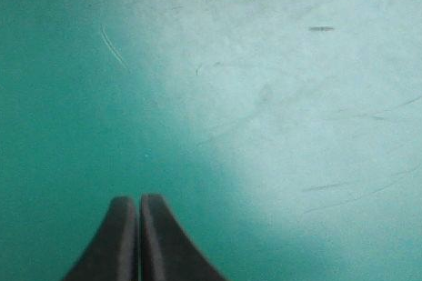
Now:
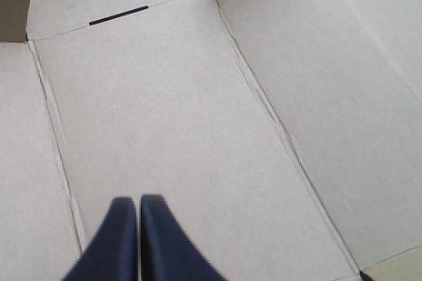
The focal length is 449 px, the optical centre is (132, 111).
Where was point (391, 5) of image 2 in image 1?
out of view
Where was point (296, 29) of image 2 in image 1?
out of view
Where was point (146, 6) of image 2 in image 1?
out of view
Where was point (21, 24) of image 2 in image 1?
out of view
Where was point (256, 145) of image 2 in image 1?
out of view
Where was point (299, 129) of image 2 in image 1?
out of view
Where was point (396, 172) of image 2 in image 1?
out of view
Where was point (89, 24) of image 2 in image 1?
out of view
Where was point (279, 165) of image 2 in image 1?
out of view
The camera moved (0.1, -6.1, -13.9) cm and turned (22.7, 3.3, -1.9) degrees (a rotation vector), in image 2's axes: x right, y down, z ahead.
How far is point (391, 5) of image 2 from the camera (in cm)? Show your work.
Same point in image 1: out of view, so can't triangulate
Depth ≈ 41.4 cm
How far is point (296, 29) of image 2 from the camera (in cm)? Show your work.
Same point in image 1: out of view, so can't triangulate
Depth ≈ 40.9 cm
